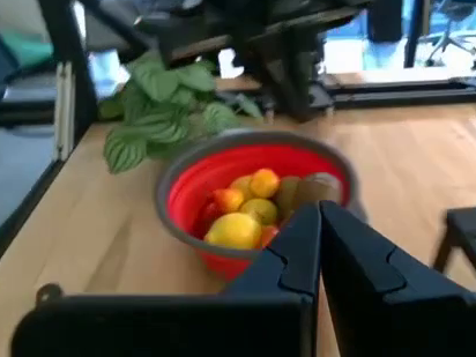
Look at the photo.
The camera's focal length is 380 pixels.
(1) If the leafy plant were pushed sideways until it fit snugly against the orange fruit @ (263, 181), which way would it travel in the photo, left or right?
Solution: right
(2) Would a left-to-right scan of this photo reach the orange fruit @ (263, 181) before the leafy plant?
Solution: no
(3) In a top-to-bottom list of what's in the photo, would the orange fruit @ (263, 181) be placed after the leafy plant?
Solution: yes
